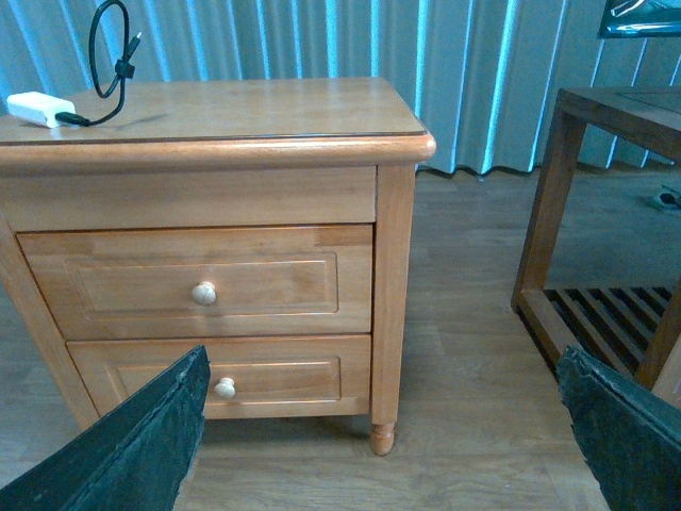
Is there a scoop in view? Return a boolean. False
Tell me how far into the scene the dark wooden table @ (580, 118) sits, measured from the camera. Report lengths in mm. 660
